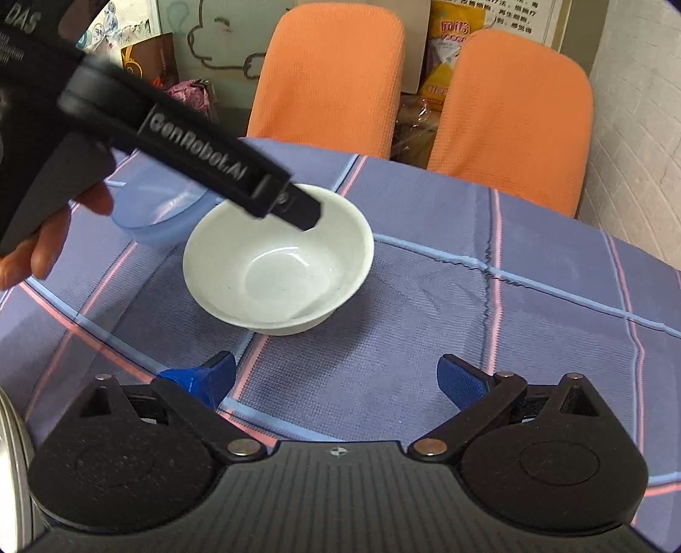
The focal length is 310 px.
At what distance from the camera does the point at (391, 423) appear, in cm?
Answer: Approx. 16.1cm
please estimate depth for the point at (348, 411)
Report lengths in cm.
Answer: Approx. 16.5cm
What depth would a depth sensor at the camera report for the point at (236, 113), in cm?
Answer: Approx. 133.9cm
